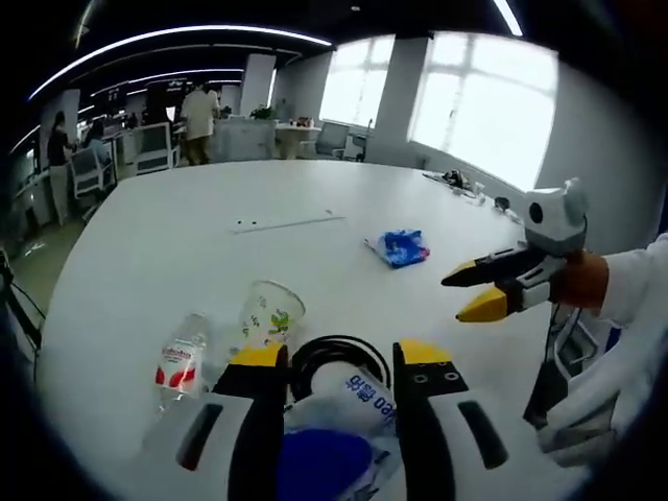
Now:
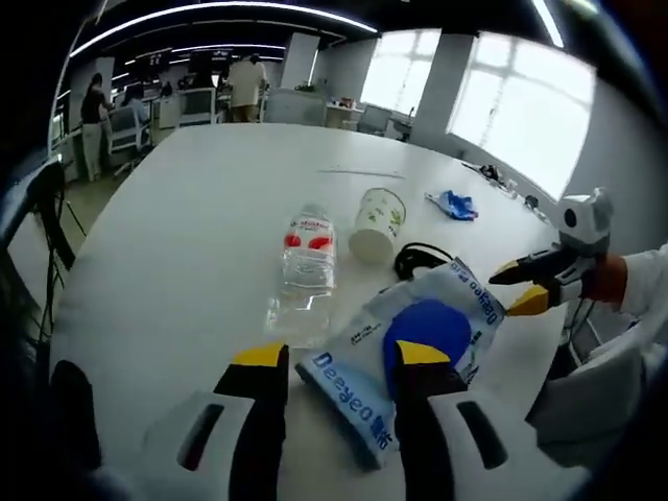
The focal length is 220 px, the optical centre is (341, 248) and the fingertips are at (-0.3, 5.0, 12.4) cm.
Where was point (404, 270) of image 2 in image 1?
[305, 374]
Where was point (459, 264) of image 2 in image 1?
[365, 373]
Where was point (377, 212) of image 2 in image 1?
[252, 322]
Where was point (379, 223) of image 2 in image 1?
[252, 338]
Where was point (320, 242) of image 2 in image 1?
[178, 378]
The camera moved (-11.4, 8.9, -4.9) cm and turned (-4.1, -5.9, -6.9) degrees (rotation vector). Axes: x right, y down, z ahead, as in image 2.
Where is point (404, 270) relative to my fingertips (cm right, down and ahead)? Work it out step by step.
In image 1: (305, 374)
Lens distortion: too large to triangulate
Depth by eye ≈ 25.9 cm
Right of the camera ≈ 7.7 cm
Down from the camera ≈ 2.7 cm
From the fingertips = (right, down, depth) − fingertips = (7.7, 2.7, 25.9) − (-0.3, 5.0, 12.4) = (8.0, -2.3, 13.5) cm
Between the fingers? no
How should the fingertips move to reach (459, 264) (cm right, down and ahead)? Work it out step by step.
In image 1: (365, 373)
Lens distortion: too large to triangulate
Depth by eye ≈ 23.5 cm
Right of the camera ≈ 14.2 cm
Down from the camera ≈ 1.9 cm
From the fingertips = (right, down, depth) − fingertips = (14.2, 1.9, 23.5) − (-0.3, 5.0, 12.4) = (14.5, -3.1, 11.1) cm
Between the fingers? no
